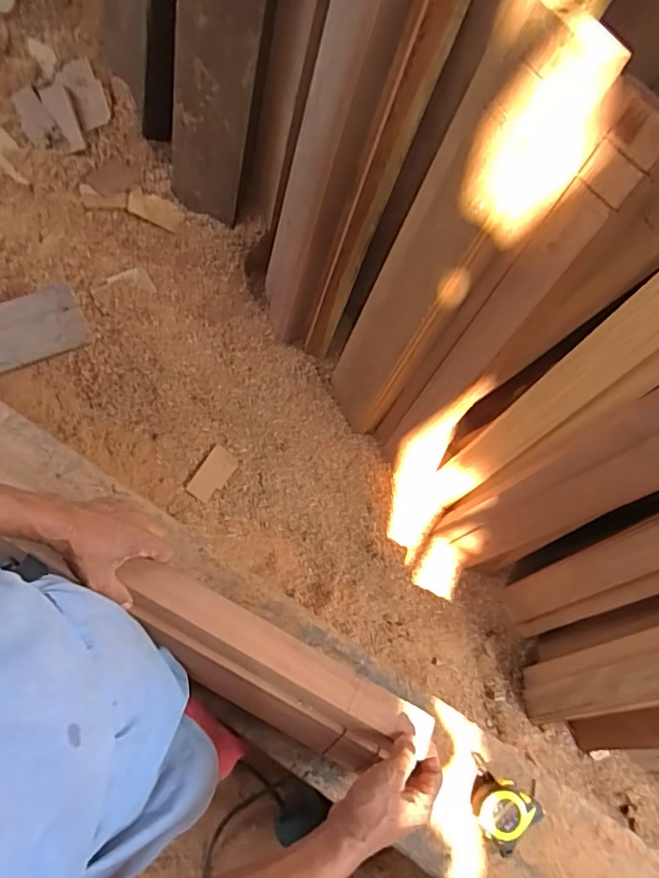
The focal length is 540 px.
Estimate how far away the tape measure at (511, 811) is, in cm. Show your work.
Opposite edges: (474, 786), (528, 831)
True size ≈ 8.7 cm
Size in pixels = √((528 − 474)² + (831 − 786)²) = 70 px
Depth = focal length × true size / size in pixels = 540 × 8.7 / 70 = 67.1 cm
